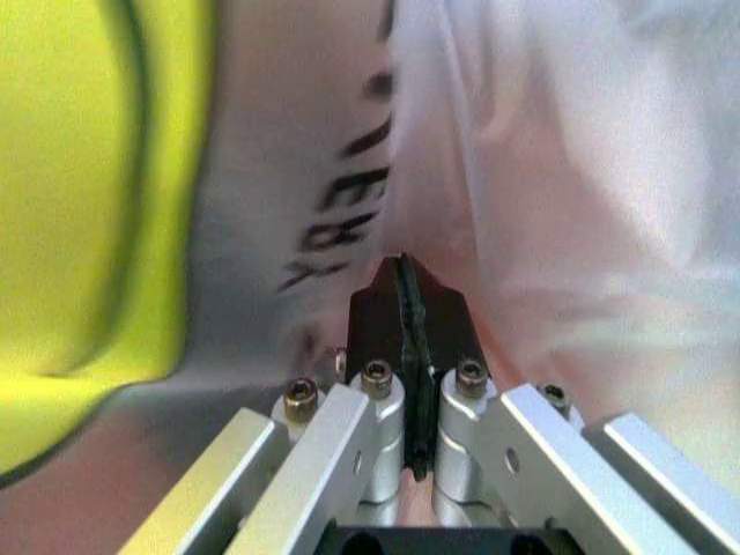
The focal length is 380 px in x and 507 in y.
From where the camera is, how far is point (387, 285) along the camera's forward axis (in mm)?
119

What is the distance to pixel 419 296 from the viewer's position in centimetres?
11.5
